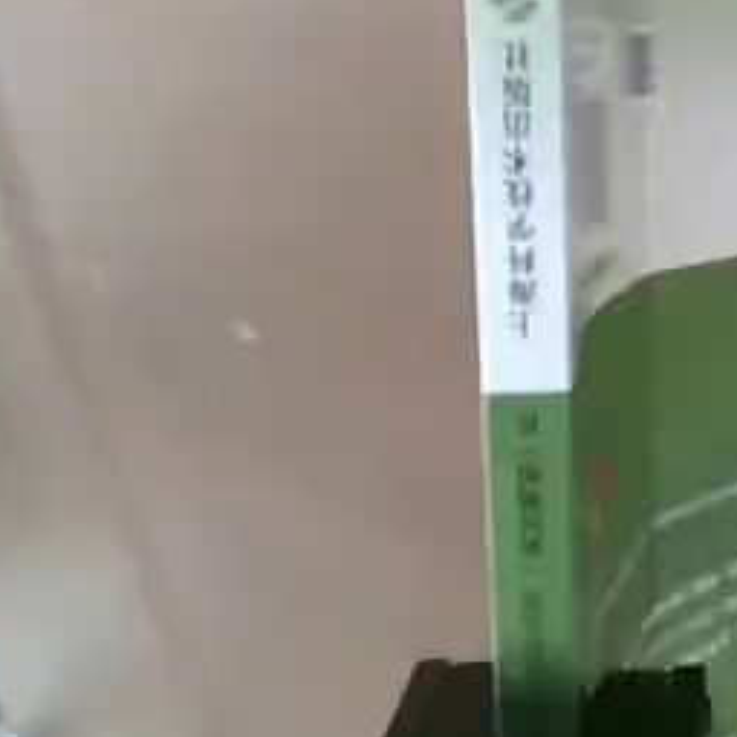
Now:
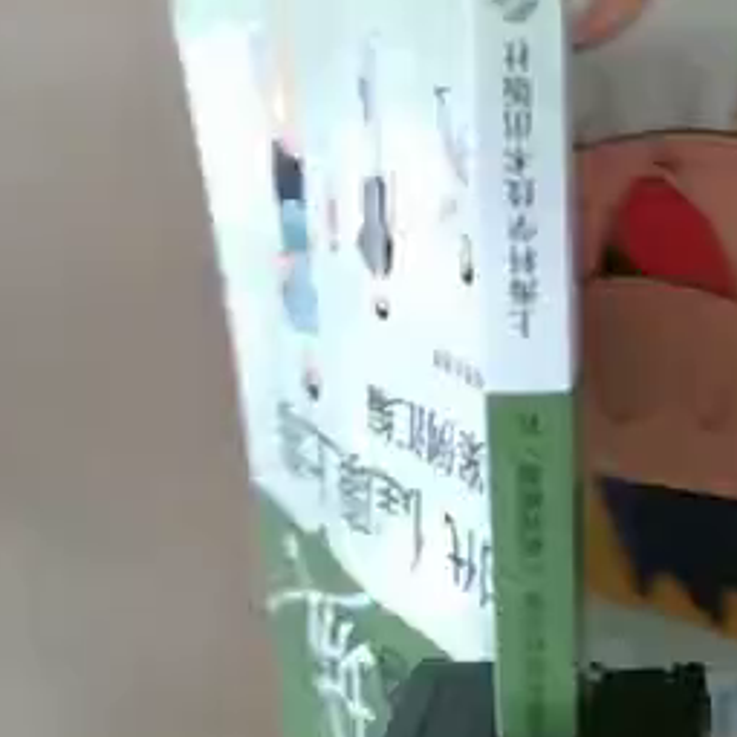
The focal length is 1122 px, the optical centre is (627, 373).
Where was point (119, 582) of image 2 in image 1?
hidden
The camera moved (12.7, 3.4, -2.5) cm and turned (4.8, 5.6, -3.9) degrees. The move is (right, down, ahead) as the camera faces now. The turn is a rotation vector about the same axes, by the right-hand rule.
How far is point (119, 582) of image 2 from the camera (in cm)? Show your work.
Same point in image 1: hidden, so can't triangulate
Estimated depth: about 45.3 cm
